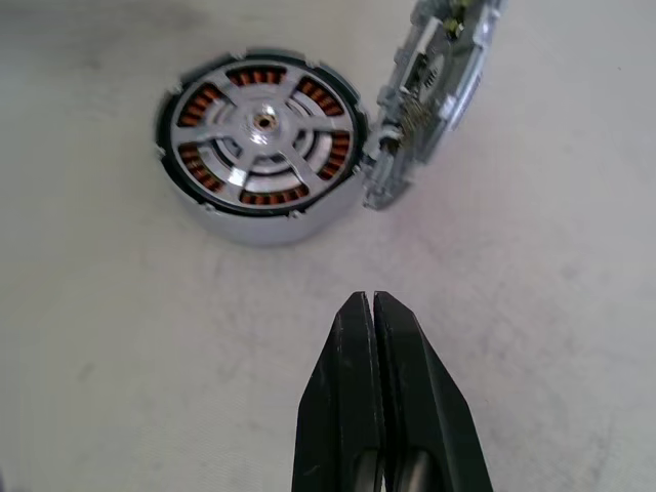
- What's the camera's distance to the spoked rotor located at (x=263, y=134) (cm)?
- About 17.9 cm.
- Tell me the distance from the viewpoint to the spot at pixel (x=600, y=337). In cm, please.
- About 17.6 cm.
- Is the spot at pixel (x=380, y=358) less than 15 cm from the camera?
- Yes.
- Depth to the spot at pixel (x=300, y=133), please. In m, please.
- About 0.181 m.
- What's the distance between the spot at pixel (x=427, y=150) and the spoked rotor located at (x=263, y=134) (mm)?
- About 82 mm.
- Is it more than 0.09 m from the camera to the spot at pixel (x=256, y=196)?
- Yes.
